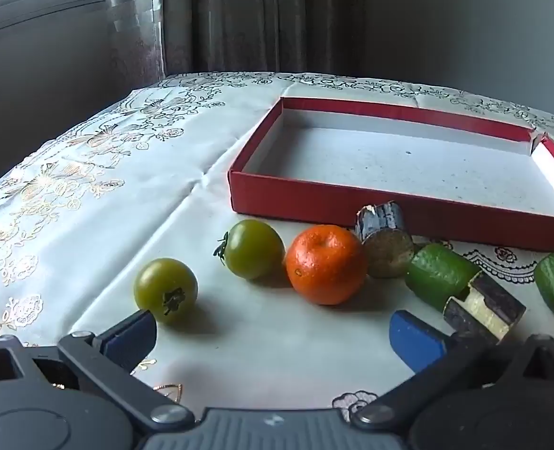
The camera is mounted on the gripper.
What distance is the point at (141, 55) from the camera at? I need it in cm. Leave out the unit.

69.6

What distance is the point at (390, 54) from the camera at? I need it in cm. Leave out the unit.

117.6

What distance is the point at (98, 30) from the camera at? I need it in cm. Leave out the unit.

69.0

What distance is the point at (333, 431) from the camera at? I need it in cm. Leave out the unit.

5.6

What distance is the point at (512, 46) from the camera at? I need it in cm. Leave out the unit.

85.6

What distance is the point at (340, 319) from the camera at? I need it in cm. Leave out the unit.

18.3

